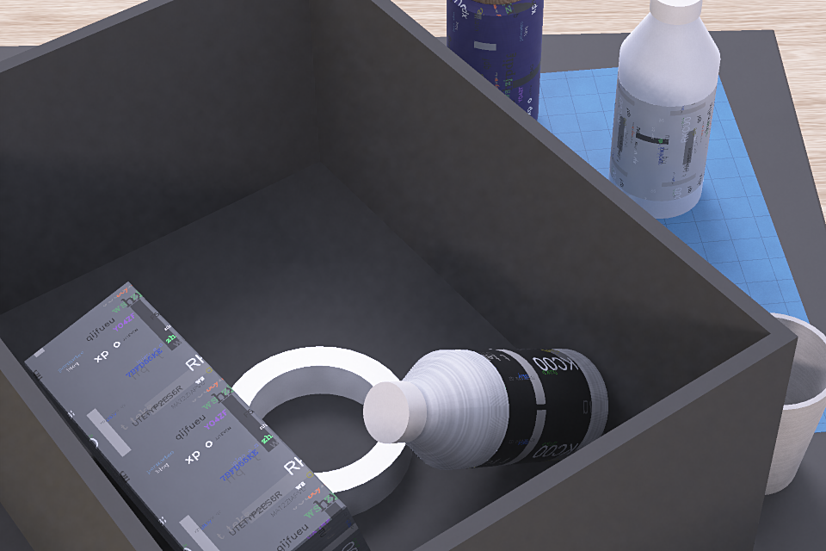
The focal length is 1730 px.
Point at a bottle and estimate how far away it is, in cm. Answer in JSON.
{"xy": [491, 407], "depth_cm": 85.1}
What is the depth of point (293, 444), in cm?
95.9
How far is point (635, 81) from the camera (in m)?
1.02
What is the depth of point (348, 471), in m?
0.92
